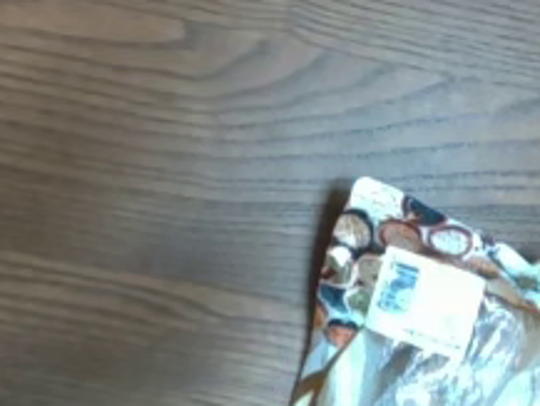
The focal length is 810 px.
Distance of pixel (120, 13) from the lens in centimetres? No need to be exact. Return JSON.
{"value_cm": 39}
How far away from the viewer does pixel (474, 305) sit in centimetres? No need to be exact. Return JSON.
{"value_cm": 37}
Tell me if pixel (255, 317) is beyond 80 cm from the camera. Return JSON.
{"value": false}
